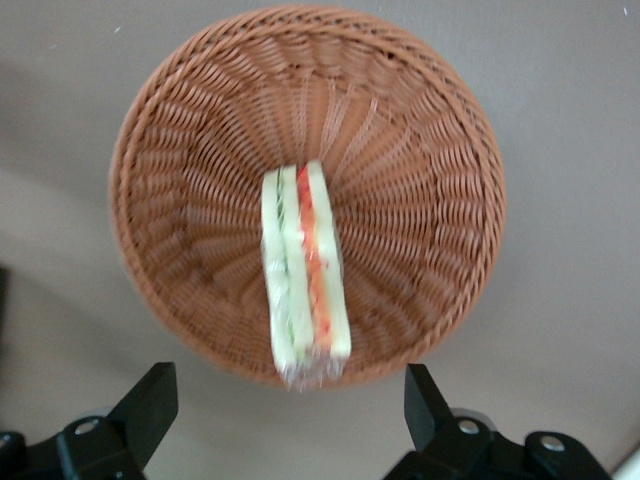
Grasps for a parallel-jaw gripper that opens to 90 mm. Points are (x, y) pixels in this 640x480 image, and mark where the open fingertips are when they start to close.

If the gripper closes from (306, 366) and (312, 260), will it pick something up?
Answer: No

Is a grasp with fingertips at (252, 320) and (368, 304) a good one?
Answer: Yes

